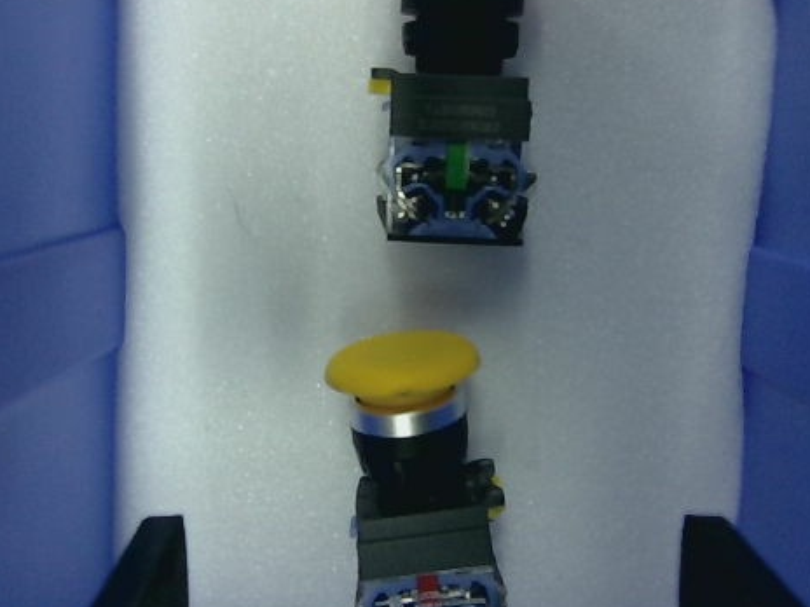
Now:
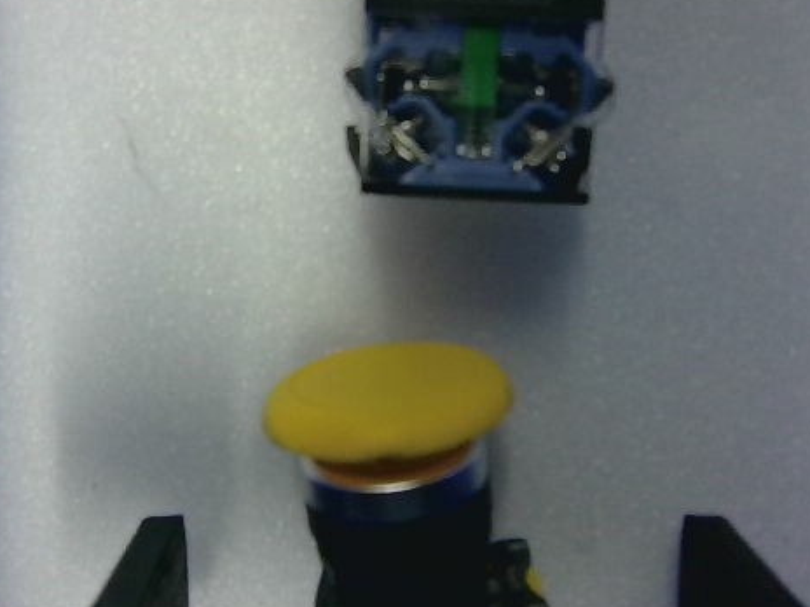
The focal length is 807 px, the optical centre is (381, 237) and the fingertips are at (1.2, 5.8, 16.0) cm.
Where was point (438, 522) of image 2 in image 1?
[434, 437]
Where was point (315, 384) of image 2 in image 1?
[355, 354]
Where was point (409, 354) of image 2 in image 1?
[414, 338]
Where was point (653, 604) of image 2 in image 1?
[579, 504]
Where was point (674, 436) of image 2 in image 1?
[590, 391]
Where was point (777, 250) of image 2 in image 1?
[655, 270]
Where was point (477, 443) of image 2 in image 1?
[459, 390]
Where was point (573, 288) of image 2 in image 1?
[522, 295]
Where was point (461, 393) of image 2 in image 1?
[447, 360]
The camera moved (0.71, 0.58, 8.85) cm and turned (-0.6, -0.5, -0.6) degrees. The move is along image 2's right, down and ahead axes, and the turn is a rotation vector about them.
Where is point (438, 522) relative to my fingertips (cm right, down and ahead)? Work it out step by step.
Same point in image 1: (434, 437)
Lens distortion: small
With the camera's turn undone = (434, 437) rotated by (0.6, 0.5, 0.6) degrees = (439, 429)
Disparity in y = 429 - 522 = -93 px
Pixels from centre = 429 - 237 = 192 px
Depth = (focal length * move down - pixels from centre * move ahead) / disparity = (807 * 0.58 - 192 * 8.85) / (-93) = (468.06 - 1699.2) / (-93) = -1231.14 / (-93) = 13.2 cm
Right of the camera = (x - centre x) * depth / focal length = (438 - 381) * 13.2 / 807 = 0.9 cm
Down from the camera = (y - centre y) * depth / focal length = (522 - 237) * 13.2 / 807 = 4.7 cm
Offset = (right, down, depth) - fingertips = (0.9, 4.7, 13.2) - (1.2, 5.8, 16.0) = (-0.3, -1.1, -2.8) cm
Between the fingers? maybe
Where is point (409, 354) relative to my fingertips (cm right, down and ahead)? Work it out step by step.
Same point in image 1: (414, 338)
Lens distortion: small, but there's too little parallax to triangulate reliably
Estimated depth ≈ 15.7 cm
Right of the camera = (x - centre x) * depth / focal length = (409 - 381) * 15.7 / 807 = 0.5 cm
Down from the camera = (y - centre y) * depth / focal length = (354 - 237) * 15.7 / 807 = 2.3 cm
Offset = (right, down, depth) - fingertips = (0.5, 2.3, 15.7) - (1.2, 5.8, 16.0) = (-0.7, -3.5, -0.3) cm
Between the fingers? no
